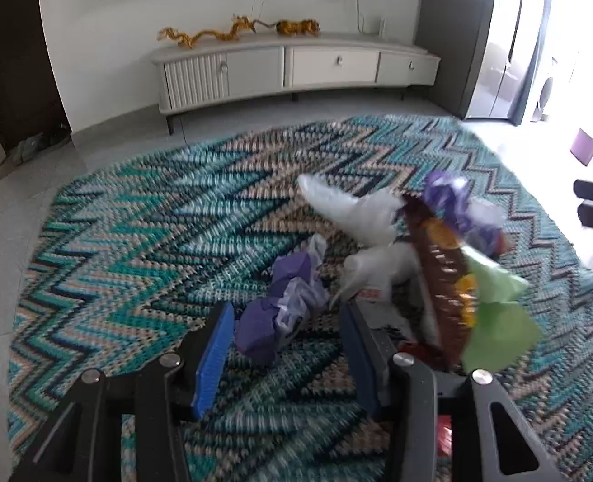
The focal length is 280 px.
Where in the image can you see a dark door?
(15,65)

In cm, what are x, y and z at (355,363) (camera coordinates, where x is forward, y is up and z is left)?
(9.0, -4.3, -2.1)

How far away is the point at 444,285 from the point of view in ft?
0.44

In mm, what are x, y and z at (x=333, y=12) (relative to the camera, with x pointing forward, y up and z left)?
(1267, 1398, -245)

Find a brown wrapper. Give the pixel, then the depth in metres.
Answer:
[439,277], 0.136 metres

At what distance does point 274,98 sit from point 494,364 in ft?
5.31

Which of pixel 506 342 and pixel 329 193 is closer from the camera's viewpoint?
pixel 506 342

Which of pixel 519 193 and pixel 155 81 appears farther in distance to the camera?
pixel 155 81

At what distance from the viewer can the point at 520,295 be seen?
0.13 meters

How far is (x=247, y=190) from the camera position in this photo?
0.24 m

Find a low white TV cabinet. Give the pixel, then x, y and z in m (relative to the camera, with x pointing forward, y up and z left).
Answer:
[290,65], at (1.199, 0.883, 0.022)

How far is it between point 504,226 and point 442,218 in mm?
147

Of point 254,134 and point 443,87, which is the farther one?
point 443,87

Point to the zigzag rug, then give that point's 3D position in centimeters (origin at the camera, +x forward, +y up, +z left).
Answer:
(164, 246), at (19.4, -0.5, 10.0)

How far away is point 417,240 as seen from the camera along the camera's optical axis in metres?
0.15

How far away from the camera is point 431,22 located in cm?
136.6

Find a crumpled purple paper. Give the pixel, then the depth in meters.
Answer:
[278,318], 0.133 meters

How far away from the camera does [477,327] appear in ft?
0.43

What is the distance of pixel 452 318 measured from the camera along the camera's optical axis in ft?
0.41

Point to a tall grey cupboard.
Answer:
(493, 33)

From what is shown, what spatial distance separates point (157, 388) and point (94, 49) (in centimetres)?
161.5

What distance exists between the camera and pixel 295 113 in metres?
1.34

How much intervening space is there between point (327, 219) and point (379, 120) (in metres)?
0.20
